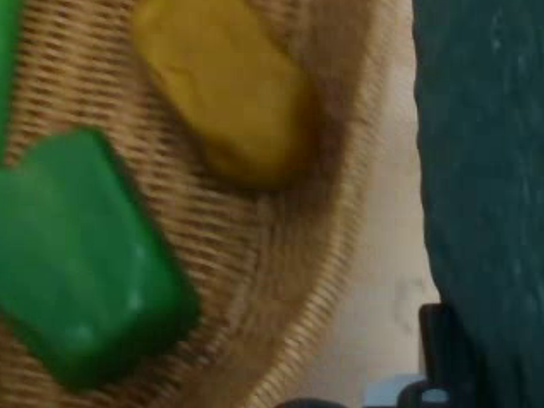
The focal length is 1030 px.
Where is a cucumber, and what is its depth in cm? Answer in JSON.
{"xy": [512, 144], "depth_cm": 17.5}
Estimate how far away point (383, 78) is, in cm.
35.2
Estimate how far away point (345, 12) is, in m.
0.421
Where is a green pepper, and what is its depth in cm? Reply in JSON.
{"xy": [78, 256], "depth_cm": 34.6}
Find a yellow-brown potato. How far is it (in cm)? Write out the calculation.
Position in the image: (232, 83)
Opposite edges: (178, 117), (282, 47)
Apparent size = √((282 - 178)² + (117 - 47)²) = 125 px
Actual size ≈ 4.5 cm
Distance from the camera = focal length × actual size / apparent size = 1030 × 4.5 / 125 = 37.1 cm
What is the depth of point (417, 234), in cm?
41.1
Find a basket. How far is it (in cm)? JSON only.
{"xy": [350, 177], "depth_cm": 33.6}
